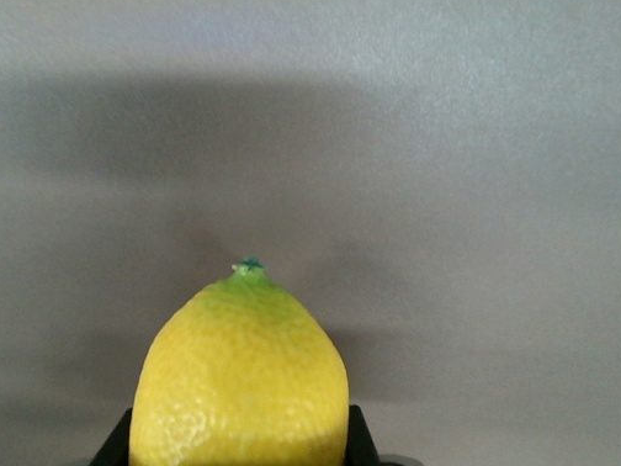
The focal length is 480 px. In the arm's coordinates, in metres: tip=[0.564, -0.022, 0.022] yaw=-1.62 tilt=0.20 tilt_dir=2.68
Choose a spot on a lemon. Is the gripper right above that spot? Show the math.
Lemon: pixel (240, 409)
Spot straight below the gripper: (249, 396)
Offset right in the picture ≈ 0.006 m
Offset up in the picture ≈ 0.038 m, after correcting for the viewing angle (in raw pixels, the point is below the landing spot)
Picture right, in the arm's axes = (cos(yaw), sin(yaw)) = (cos(-1.62), sin(-1.62)) = (-0.049, -0.999)
Picture up, in the arm's axes = (-sin(yaw), cos(yaw)) = (0.999, -0.049)
Move = offset right · picture right + offset up · picture up = 0.006 · (-0.049, -0.999) + 0.038 · (0.999, -0.049) = (0.038, -0.008) m
Target = tip + move = (0.564, -0.022) + (0.038, -0.008) = (0.602, -0.030) m
Length of the move = √(0.038² + (-0.008)²) = 0.039 m
Lined up (within 0.02 m)? 0.039 ≥ 0.02, so no
